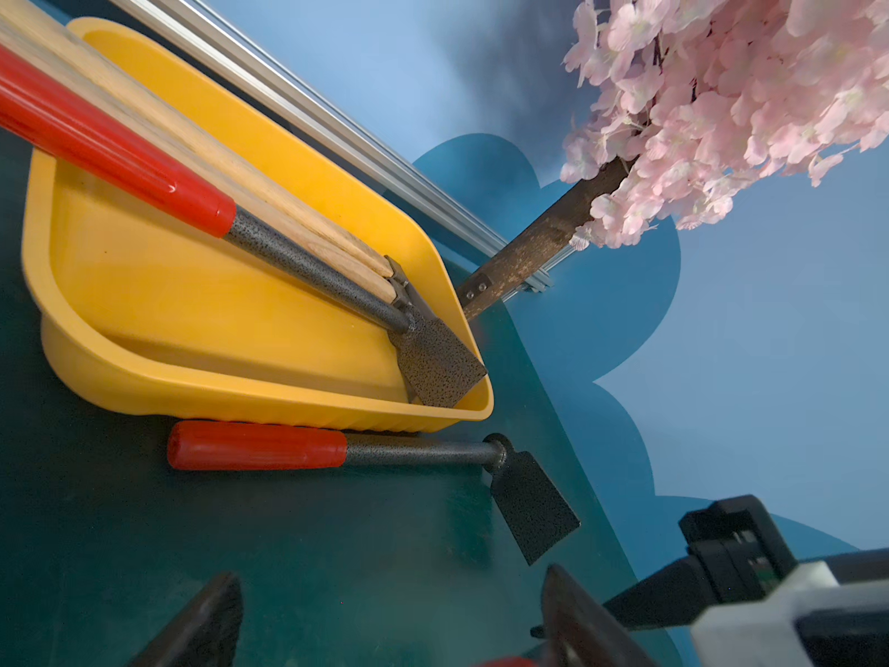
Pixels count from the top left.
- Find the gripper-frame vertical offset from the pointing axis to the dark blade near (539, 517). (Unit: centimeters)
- 19.7 cm down
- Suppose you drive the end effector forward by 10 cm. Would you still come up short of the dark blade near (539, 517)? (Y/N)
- Y
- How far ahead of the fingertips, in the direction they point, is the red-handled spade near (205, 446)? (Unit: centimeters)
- about 9.6 cm
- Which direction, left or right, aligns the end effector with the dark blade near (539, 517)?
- right
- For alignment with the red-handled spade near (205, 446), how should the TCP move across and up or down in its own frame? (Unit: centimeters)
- 9.7 cm to the left; 3.7 cm down
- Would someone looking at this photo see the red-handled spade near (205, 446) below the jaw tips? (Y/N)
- N
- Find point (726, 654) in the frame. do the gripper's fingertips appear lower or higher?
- higher
